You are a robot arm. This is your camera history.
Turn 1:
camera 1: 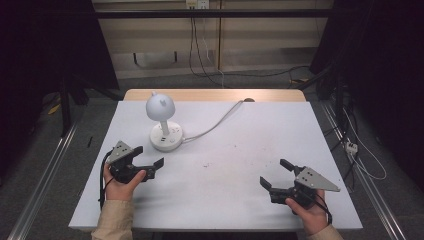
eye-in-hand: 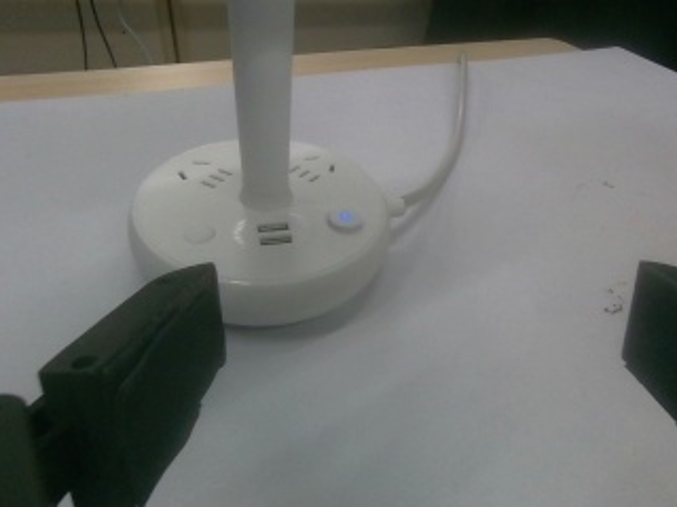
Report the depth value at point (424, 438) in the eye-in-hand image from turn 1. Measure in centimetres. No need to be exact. 16cm
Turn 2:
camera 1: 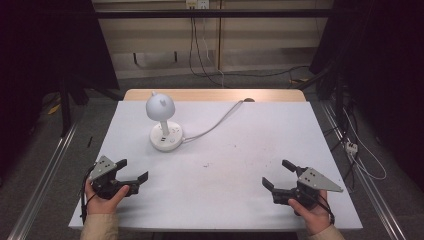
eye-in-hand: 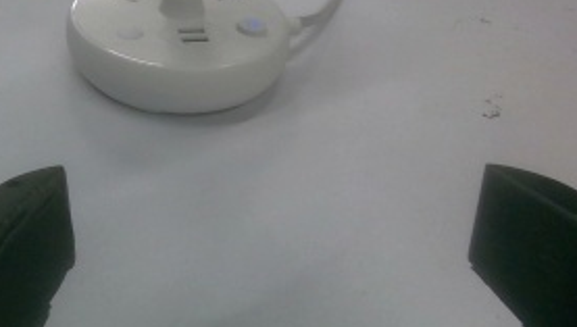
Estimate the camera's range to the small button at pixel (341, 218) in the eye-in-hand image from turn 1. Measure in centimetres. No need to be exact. 20cm
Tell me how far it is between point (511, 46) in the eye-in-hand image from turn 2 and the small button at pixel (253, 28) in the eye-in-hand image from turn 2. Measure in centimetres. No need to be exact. 21cm
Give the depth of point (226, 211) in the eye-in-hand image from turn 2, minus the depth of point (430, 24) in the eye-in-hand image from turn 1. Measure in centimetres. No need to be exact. -136cm
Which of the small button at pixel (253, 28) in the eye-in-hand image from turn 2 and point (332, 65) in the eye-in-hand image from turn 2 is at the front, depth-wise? the small button at pixel (253, 28) in the eye-in-hand image from turn 2
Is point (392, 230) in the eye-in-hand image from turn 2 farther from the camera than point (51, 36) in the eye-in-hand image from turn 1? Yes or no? no
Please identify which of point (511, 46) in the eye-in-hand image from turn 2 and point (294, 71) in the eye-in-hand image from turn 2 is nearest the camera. point (294, 71) in the eye-in-hand image from turn 2
